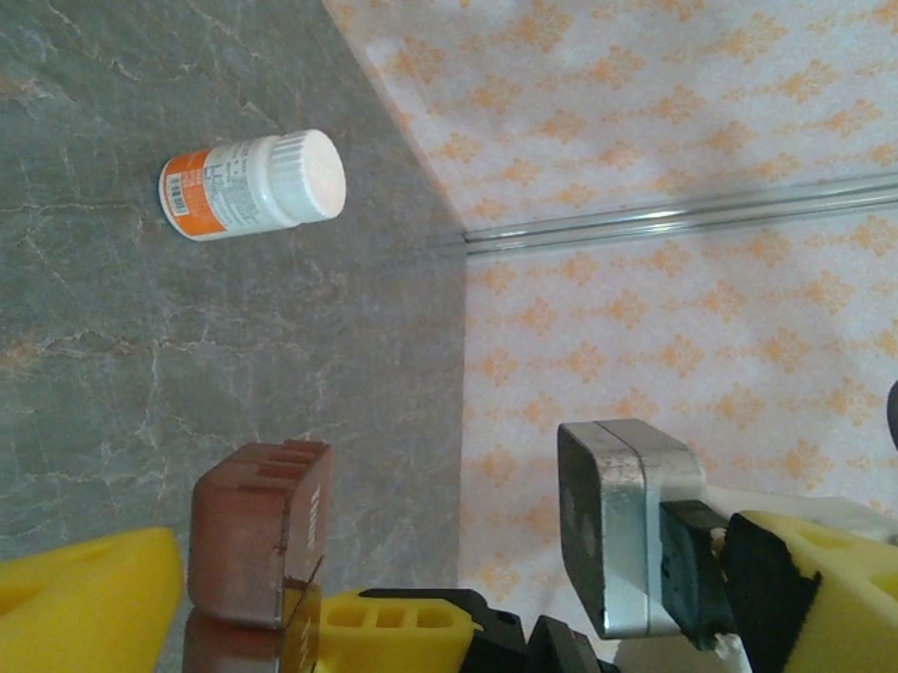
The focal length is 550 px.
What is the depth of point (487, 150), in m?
0.680
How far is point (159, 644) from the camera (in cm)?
8.9
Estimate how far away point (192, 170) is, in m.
0.260
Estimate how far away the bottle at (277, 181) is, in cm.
26.6
